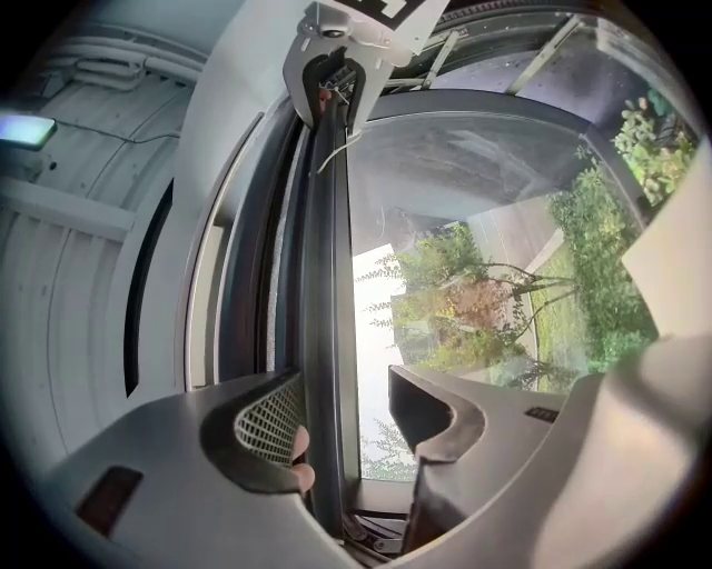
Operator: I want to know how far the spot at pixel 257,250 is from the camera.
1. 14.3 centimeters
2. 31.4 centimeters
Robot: 1.
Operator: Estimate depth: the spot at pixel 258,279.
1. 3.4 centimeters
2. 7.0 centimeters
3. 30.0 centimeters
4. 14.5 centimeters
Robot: 4.
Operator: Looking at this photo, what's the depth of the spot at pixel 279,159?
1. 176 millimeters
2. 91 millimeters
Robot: 1.
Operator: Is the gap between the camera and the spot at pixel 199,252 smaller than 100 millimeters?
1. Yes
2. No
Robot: 2.
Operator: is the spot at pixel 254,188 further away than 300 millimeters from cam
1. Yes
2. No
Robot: 2.
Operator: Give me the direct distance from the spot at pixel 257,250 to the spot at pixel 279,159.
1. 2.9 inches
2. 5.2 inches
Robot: 2.
